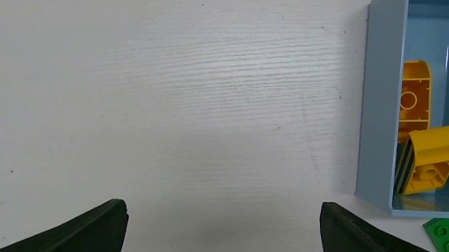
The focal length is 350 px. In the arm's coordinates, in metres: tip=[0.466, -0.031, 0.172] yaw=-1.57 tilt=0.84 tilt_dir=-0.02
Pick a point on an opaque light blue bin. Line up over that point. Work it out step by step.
Opaque light blue bin: pixel (447, 14)
Where the gripper would land: (226, 181)
Gap right in the picture: about 0.184 m
Gap up in the picture: about 0.140 m
Picture right, in the arm's axes = (cos(yaw), sin(yaw)) = (cos(-1.57), sin(-1.57)) = (0.001, -1.000)
Picture up, in the arm's axes = (-sin(yaw), cos(yaw)) = (1.000, 0.001)
Move = gap right * picture right + gap up * picture up = 0.184 * (0.001, -1.000) + 0.140 * (1.000, 0.001) = (0.140, -0.184) m
Goal = tip + move = (0.466, -0.031) + (0.140, -0.184) = (0.606, -0.215) m
Distance to move = sqrt(0.140^2 + (-0.184)^2) = 0.231 m
Lined up before moving (within 0.02 m)? 0.231 >= 0.02, so no
